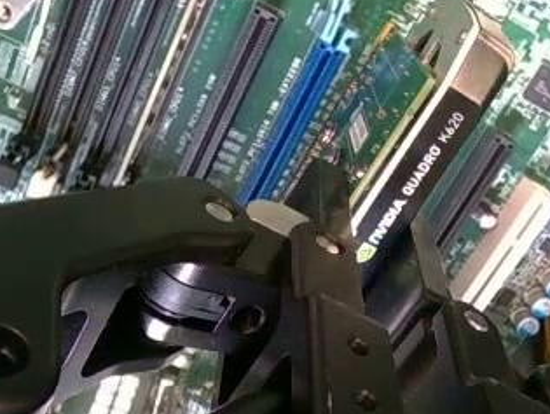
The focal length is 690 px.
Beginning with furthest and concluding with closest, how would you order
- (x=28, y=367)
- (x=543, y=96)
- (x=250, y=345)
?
1. (x=543, y=96)
2. (x=250, y=345)
3. (x=28, y=367)

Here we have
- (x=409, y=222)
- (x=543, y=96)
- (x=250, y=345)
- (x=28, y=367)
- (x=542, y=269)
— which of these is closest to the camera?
(x=28, y=367)

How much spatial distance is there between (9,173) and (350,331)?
15.4 centimetres

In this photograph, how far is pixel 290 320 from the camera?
0.098m

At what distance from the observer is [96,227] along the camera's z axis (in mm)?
93

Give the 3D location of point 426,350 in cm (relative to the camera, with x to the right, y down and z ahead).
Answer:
(2.7, 2.5, 12.0)

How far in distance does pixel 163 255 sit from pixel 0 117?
0.143 m

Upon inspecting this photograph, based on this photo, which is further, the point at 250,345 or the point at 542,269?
the point at 542,269

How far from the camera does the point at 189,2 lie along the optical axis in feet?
0.667

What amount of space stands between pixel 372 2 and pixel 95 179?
10.0 centimetres

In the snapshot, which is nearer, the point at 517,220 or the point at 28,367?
the point at 28,367

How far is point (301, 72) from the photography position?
0.693ft

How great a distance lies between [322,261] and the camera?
0.112m

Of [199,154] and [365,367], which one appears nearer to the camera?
[365,367]

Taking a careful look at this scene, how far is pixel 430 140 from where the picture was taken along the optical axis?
0.137 m

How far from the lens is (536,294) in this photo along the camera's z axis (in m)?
0.233

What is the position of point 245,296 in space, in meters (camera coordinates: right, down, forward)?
(-0.005, 0.014, 0.111)

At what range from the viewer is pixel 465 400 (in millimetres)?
98

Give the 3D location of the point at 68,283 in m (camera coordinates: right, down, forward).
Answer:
(-0.024, 0.009, 0.084)

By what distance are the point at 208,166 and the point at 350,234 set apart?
106 millimetres

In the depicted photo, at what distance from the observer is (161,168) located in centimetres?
22.4

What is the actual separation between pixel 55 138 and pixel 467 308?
0.145 m

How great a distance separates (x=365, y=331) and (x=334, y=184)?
0.171 feet
